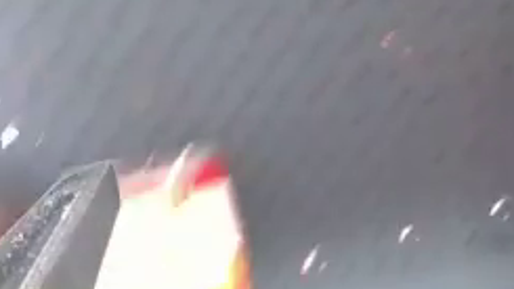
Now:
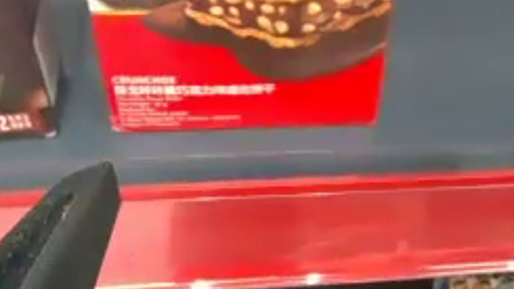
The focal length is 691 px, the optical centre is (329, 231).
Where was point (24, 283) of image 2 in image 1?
on the gripper
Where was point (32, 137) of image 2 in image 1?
out of view
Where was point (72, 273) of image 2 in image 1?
on the gripper
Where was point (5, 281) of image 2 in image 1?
on the gripper
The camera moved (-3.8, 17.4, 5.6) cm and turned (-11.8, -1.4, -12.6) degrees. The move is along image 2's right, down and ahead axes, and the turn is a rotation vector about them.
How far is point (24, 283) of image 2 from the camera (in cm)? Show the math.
In image 1: it moves with the camera, so can't triangulate
Estimated depth ≈ 9.3 cm
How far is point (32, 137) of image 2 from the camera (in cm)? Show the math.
In image 1: out of view, so can't triangulate
Estimated depth ≈ 25.0 cm
